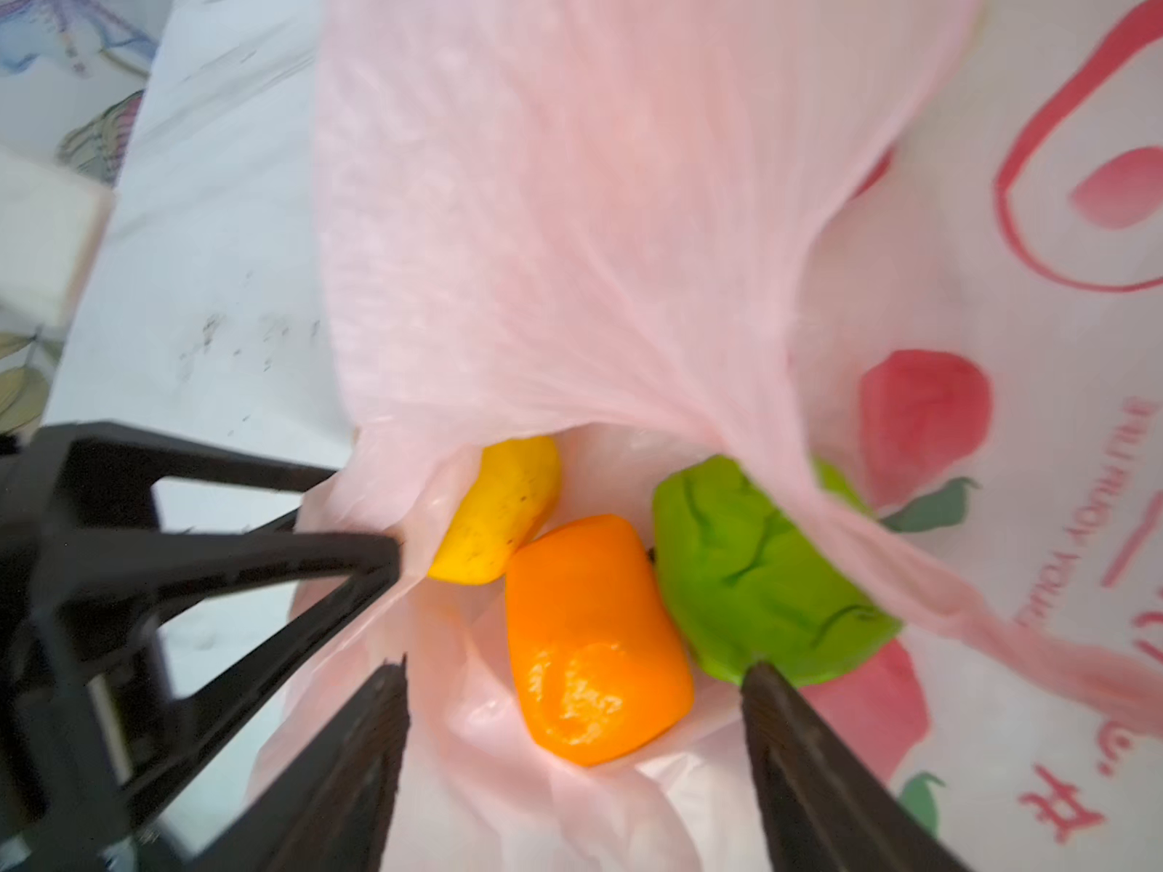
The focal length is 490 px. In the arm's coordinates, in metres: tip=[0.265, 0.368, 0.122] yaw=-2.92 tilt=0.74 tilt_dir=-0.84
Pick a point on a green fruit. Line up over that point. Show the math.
Green fruit: pixel (759, 601)
Going straight down, the gripper lands at: (647, 633)
Error right in the image ~ 0.032 m
Error up in the image ~ 0.012 m
Image right, in the arm's axes = (cos(yaw), sin(yaw)) = (cos(-2.92), sin(-2.92)) = (-0.976, -0.220)
Image up, in the arm's axes = (-sin(yaw), cos(yaw)) = (0.220, -0.976)
Move = error right * image right + error up * image up = 0.032 * (-0.976, -0.220) + 0.012 * (0.220, -0.976) = (-0.029, -0.019) m
New position = tip + move = (0.265, 0.368) + (-0.029, -0.019) = (0.236, 0.349) m
Distance to move = sqrt((-0.029)**2 + (-0.019)**2) = 0.035 m
Already lined up (within 0.02 m)? 0.035 >= 0.02, so no
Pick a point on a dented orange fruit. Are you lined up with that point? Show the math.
Dented orange fruit: pixel (605, 685)
Going straight down, the gripper lands at: (647, 633)
Error right in the image ~ -0.010 m
Error up in the image ~ -0.012 m
Image right, in the arm's axes = (cos(yaw), sin(yaw)) = (cos(-2.92), sin(-2.92)) = (-0.976, -0.220)
Image up, in the arm's axes = (-sin(yaw), cos(yaw)) = (0.220, -0.976)
Move = error right * image right + error up * image up = -0.010 * (-0.976, -0.220) + (-0.012) * (0.220, -0.976) = (0.007, 0.014) m
New position = tip + move = (0.265, 0.368) + (0.007, 0.014) = (0.272, 0.382) m
Distance to move = sqrt(0.007**2 + 0.014**2) = 0.016 m
Lined up (within 0.02 m)? 0.016 < 0.02, so yes
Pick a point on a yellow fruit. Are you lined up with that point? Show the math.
Yellow fruit: pixel (508, 503)
Going straight down, the gripper lands at: (647, 633)
Error right in the image ~ -0.050 m
Error up in the image ~ 0.035 m
Image right, in the arm's axes = (cos(yaw), sin(yaw)) = (cos(-2.92), sin(-2.92)) = (-0.976, -0.220)
Image up, in the arm's axes = (-sin(yaw), cos(yaw)) = (0.220, -0.976)
Move = error right * image right + error up * image up = -0.050 * (-0.976, -0.220) + 0.035 * (0.220, -0.976) = (0.057, -0.023) m
New position = tip + move = (0.265, 0.368) + (0.057, -0.023) = (0.322, 0.345) m
Distance to move = sqrt(0.057**2 + (-0.023)**2) = 0.061 m
Lined up (within 0.02 m)? 0.061 >= 0.02, so no
